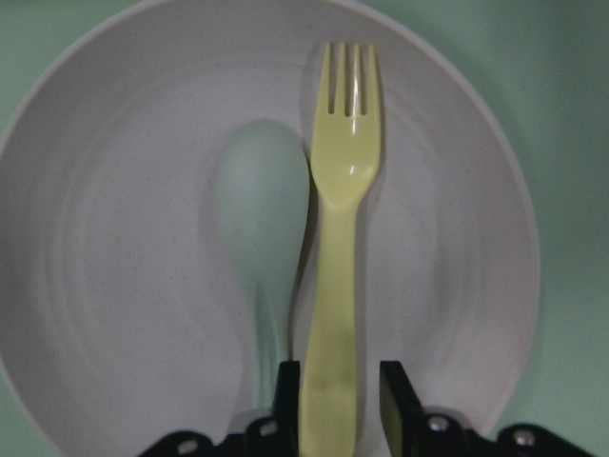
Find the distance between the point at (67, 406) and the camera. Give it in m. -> 0.18 meters
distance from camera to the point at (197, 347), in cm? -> 19 centimeters
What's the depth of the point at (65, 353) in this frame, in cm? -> 18 centimeters
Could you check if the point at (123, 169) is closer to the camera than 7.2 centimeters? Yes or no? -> no
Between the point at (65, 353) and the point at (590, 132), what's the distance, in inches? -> 9 inches
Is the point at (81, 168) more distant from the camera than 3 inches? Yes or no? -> yes
